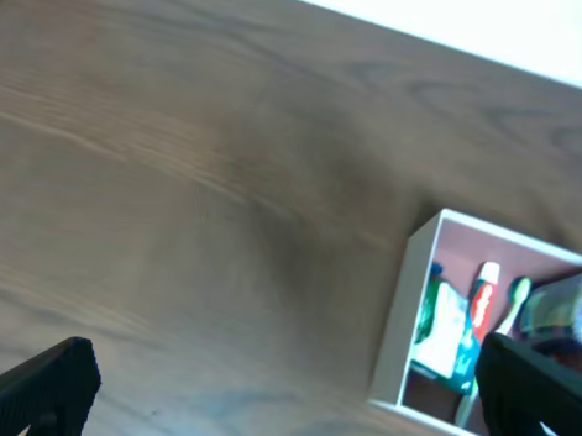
Is the green Dettol soap packet left or right of the gripper, and by how much?
=> Right: 168 mm.
How far ahead, along the approach direction, is the green Dettol soap packet from the gripper fingers?
=> Roughly 227 mm.
